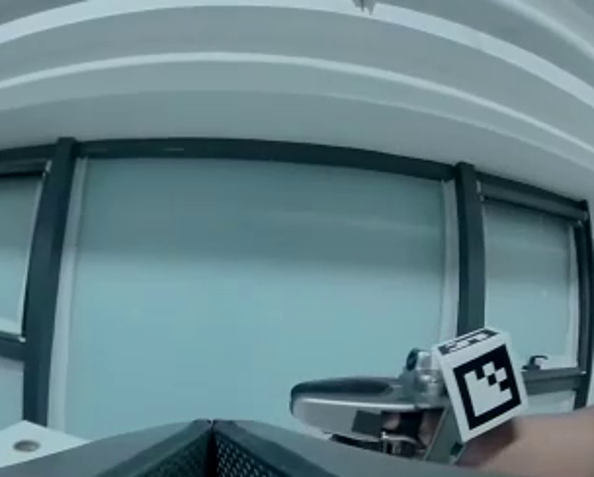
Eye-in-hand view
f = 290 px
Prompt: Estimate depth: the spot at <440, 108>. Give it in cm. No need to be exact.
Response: Around 99 cm.

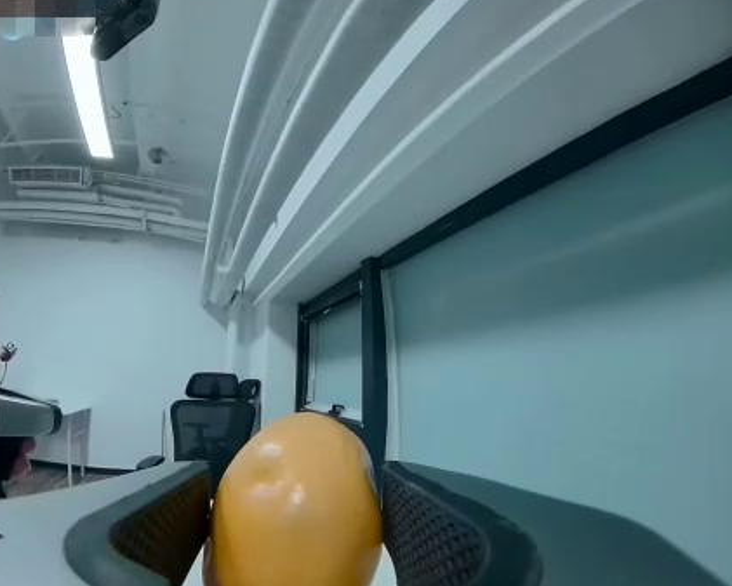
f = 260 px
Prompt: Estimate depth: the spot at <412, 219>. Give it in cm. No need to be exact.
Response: Around 113 cm.

